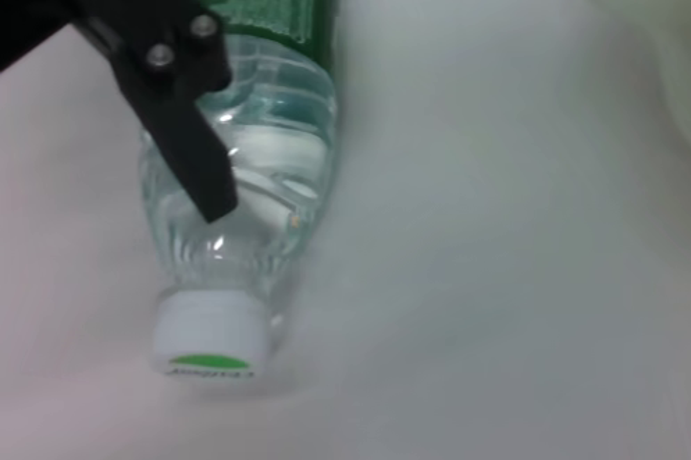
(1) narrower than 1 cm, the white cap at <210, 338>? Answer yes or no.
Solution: no
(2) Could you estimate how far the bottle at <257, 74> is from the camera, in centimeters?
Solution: 25.4 cm or so.
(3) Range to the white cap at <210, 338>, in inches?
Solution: The depth is 8.8 in.
